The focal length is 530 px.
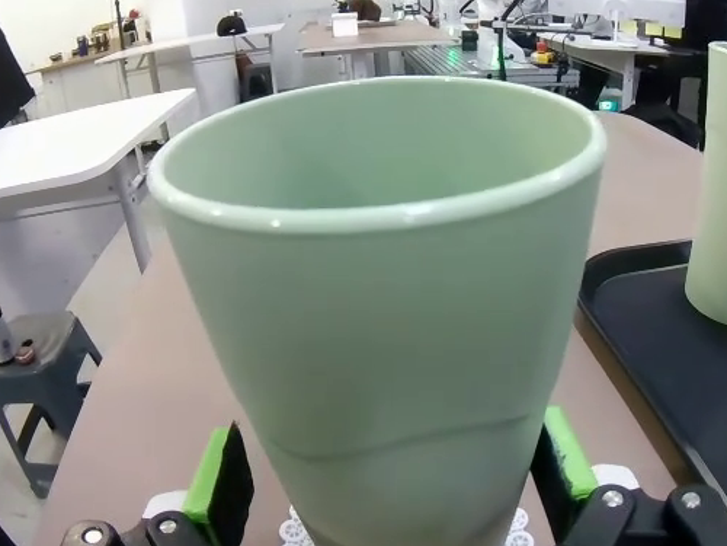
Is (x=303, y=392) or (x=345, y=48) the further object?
(x=345, y=48)

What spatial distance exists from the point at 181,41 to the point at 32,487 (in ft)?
9.19

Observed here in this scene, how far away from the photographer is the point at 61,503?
0.661 feet

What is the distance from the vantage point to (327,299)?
0.06 metres

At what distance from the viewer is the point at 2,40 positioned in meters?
2.79

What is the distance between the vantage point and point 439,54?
2099 millimetres

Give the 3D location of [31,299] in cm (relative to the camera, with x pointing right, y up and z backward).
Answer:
(-156.7, -13.5, -214.2)

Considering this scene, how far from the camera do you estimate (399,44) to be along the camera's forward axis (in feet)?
5.69

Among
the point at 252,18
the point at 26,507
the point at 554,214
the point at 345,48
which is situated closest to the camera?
the point at 554,214

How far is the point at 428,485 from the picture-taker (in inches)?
3.45

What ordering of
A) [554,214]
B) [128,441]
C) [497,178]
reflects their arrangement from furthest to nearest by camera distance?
[128,441]
[497,178]
[554,214]

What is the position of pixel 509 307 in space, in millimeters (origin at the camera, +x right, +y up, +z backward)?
(19, -5, -68)

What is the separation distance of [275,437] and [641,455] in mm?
189

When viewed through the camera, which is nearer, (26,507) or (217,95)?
(26,507)

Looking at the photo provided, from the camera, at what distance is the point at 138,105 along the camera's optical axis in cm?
108.8

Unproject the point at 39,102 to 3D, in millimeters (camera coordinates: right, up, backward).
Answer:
(-2712, 1379, -3653)

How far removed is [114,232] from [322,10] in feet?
8.77

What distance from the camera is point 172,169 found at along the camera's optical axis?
86 mm

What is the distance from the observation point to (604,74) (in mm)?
2170

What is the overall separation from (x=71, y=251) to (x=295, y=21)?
2.69 meters

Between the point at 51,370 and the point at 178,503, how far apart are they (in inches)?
47.85

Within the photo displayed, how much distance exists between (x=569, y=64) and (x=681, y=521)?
7.046ft
